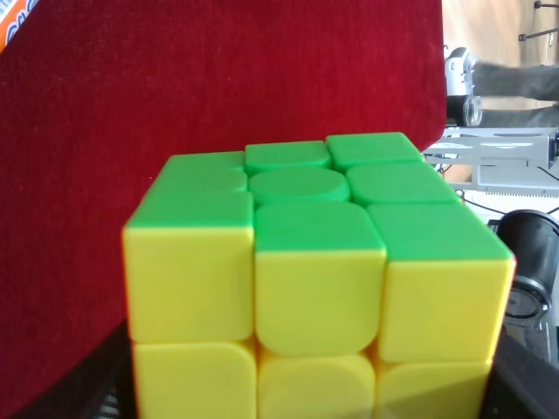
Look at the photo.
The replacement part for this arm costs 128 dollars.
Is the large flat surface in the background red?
Yes, the large flat surface is dark red.
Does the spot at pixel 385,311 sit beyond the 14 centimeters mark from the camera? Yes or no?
no
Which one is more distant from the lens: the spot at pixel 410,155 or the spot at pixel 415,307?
The more distant is the spot at pixel 410,155.
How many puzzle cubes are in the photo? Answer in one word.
One
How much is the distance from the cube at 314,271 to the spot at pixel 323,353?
1.4 centimeters or so.
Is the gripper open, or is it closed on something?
The gripper looks closed on the puzzle cube.
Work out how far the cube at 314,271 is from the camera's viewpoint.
Estimated at 7.0 centimeters.
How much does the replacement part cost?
128 dollars
